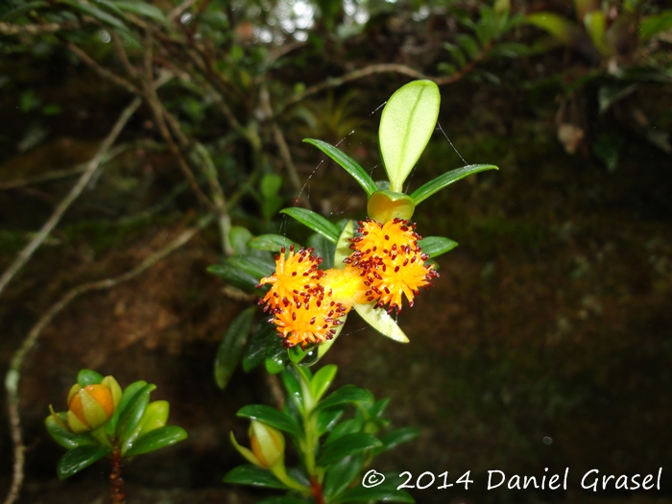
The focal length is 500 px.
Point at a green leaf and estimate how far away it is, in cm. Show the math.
Pixel: (407, 129)
Edge pixels: (390, 189), (422, 81)
Size in the image = sqrt((422 - 390)^2 + (189 - 81)^2) = 113 px
True size: about 2.7 cm
Distance from the camera = focal length * true size / size in the image = 500 * 2.7 / 113 = 11.9 cm
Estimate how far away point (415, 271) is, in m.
0.118
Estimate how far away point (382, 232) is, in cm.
11.9
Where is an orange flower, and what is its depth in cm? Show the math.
Pixel: (309, 320)
Edge pixels: (277, 330), (348, 308)
Size in the image = sqrt((348 - 277)^2 + (330 - 308)^2) = 74 px
True size: about 1.7 cm
Distance from the camera = focal length * true size / size in the image = 500 * 1.7 / 74 = 11.5 cm
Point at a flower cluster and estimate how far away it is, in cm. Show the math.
Pixel: (347, 286)
Edge pixels: (272, 313), (420, 250)
Size in the image = sqrt((420 - 272)^2 + (313 - 250)^2) = 161 px
True size: about 3.8 cm
Distance from the camera = focal length * true size / size in the image = 500 * 3.8 / 161 = 11.8 cm
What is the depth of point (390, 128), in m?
0.121
